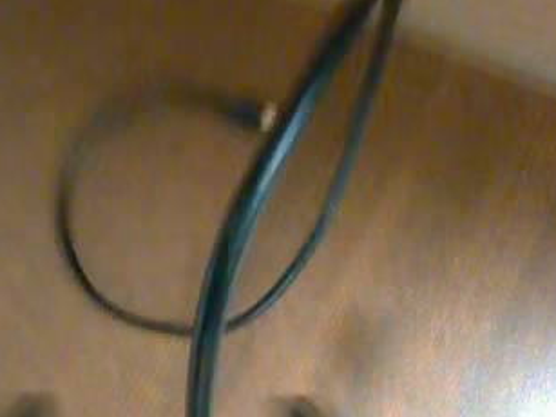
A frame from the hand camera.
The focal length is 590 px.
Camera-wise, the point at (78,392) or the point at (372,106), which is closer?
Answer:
The point at (78,392)
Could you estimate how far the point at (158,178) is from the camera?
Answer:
13.8 in
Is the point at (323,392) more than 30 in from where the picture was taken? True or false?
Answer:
False
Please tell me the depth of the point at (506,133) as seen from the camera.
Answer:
14.2 in
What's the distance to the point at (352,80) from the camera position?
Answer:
14.6 in
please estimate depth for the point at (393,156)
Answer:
14.0 in
